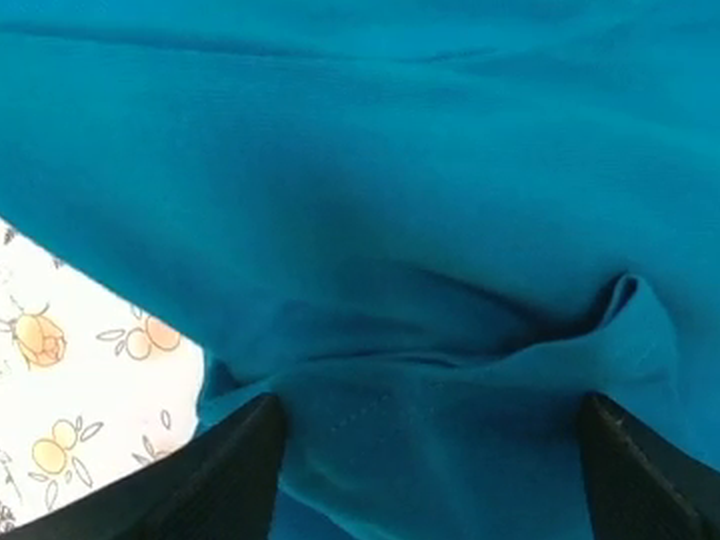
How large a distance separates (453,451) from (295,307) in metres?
0.04

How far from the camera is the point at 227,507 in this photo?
114mm

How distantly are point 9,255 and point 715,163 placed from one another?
21.6cm

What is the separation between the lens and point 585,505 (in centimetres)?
15.3

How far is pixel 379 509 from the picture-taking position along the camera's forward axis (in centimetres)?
15.4

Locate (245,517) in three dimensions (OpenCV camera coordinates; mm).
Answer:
(-18, 38, 123)

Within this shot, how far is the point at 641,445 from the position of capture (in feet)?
0.36

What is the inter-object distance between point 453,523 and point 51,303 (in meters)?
0.16

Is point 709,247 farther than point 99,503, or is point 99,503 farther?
point 709,247

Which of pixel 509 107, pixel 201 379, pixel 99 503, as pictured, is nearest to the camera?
pixel 99 503

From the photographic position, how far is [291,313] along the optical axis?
13.9 cm

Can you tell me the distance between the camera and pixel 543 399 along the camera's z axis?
14.5 cm

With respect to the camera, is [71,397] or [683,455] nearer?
[683,455]

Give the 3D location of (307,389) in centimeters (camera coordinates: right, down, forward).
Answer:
(-1.0, 2.2, 14.7)

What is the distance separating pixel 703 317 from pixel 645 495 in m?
0.06

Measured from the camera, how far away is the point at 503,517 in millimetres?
152

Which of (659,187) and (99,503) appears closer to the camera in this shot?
(99,503)

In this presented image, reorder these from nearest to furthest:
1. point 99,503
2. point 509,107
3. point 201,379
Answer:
point 99,503 < point 509,107 < point 201,379

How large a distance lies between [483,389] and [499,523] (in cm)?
3.0

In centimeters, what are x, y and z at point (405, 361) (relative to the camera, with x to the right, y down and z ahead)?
(0.8, 1.7, 14.2)

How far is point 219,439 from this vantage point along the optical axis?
0.391 feet

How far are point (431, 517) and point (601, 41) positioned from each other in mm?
96

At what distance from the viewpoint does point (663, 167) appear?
14.0cm
